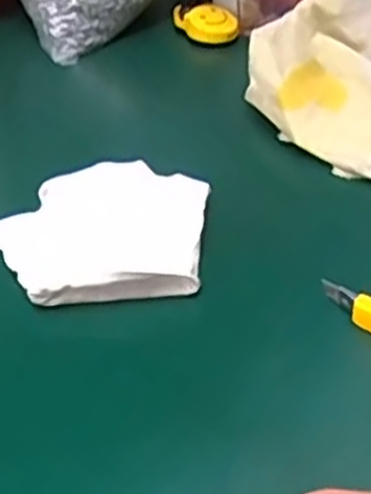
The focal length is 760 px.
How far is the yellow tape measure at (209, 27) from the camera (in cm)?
63.3
